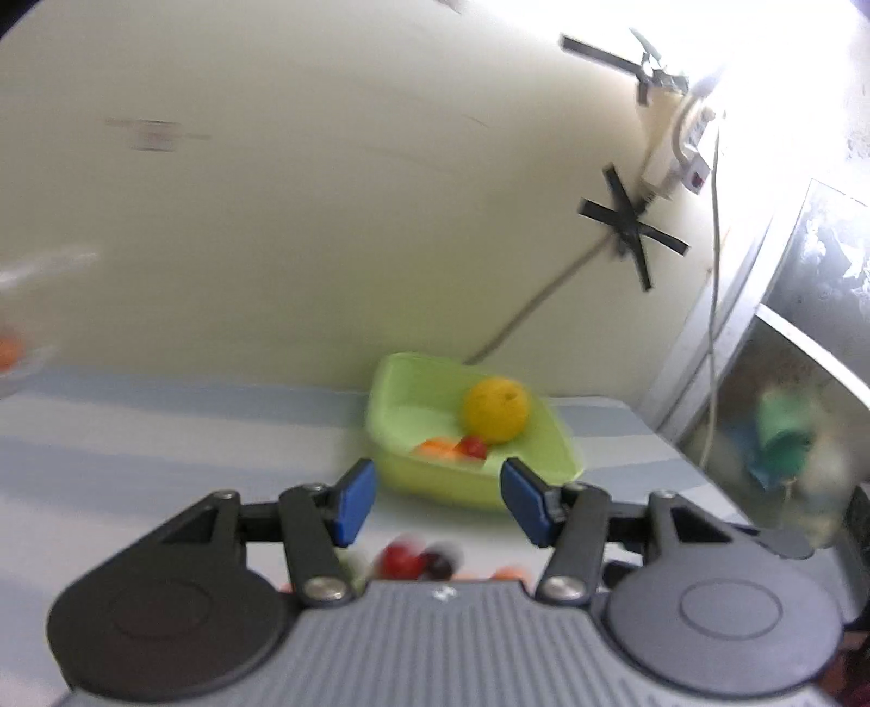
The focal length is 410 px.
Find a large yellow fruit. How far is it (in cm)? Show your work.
Pixel: (496, 409)
Edge pixels: (463, 398), (527, 423)
Span in the image = √((527 - 463)² + (423 - 398)²) = 69 px
Actual span ≈ 6.7 cm
Distance from the camera = focal length × actual span / span in the image = 410 × 6.7 / 69 = 39.8 cm
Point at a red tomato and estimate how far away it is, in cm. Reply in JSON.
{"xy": [472, 447], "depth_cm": 35.4}
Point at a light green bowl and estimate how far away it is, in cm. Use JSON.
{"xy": [437, 477], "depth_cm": 28.2}
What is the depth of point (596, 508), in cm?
9.1
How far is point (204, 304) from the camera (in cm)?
30.6
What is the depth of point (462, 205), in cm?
35.3
